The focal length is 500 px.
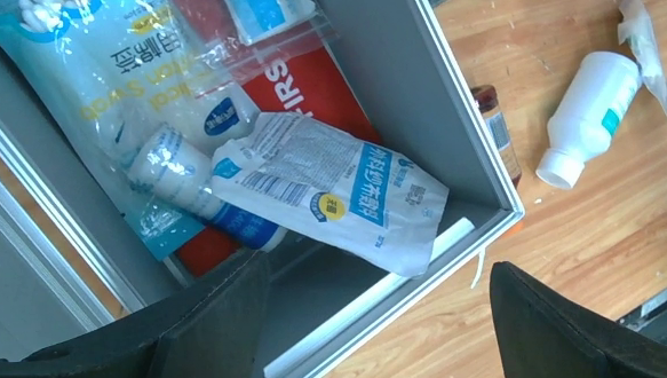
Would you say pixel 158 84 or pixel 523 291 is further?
pixel 158 84

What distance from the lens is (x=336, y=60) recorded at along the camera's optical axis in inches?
11.92

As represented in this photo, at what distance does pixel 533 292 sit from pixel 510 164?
27.0 cm

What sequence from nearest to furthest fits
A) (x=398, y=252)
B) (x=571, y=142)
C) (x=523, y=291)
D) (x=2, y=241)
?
(x=523, y=291) → (x=2, y=241) → (x=398, y=252) → (x=571, y=142)

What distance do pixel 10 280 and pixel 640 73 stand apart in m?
0.383

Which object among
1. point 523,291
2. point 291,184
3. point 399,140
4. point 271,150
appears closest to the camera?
point 523,291

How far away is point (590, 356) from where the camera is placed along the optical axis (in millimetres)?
72

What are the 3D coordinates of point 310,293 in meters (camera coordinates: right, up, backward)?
(-0.011, -0.053, -0.250)

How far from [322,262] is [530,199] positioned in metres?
0.184

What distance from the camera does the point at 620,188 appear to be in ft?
1.317

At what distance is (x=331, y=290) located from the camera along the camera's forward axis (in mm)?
238

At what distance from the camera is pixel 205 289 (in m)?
0.110

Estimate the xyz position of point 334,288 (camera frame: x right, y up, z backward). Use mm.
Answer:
(1, -47, -237)

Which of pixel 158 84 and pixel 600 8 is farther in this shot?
pixel 600 8

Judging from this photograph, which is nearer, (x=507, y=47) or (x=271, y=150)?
(x=271, y=150)

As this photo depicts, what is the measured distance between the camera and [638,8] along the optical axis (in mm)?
359

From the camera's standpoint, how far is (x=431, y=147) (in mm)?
253

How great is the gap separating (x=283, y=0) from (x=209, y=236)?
0.133m

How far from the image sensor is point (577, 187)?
38.5cm

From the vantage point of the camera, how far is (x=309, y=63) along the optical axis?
293mm

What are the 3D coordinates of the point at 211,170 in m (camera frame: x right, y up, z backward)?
(-0.056, 0.009, -0.233)

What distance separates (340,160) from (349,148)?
1.5cm

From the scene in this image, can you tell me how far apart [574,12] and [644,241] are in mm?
212
